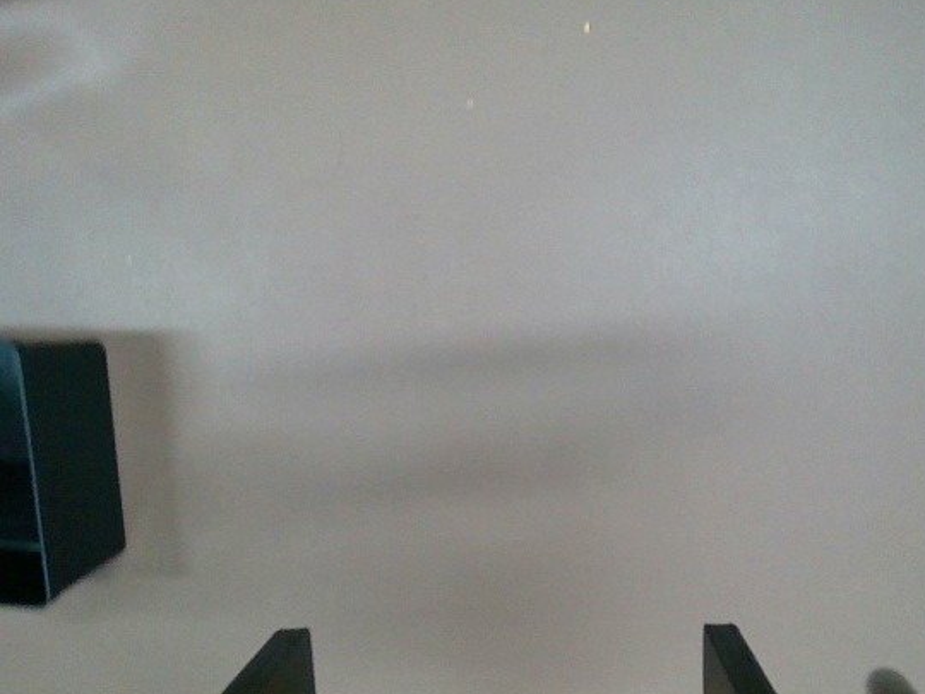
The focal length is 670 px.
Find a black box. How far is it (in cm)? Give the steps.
Location: (62, 528)
Opposite edges: (62, 343), (62, 588)
Size in pixels = 588 - 343 = 245 px
True size: about 21.5 cm
Depth = focal length * true size / size in pixels = 670 * 21.5 / 245 = 58.8 cm
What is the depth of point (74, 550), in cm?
59.1
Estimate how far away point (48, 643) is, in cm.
71.7
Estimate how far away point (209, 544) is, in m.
0.667
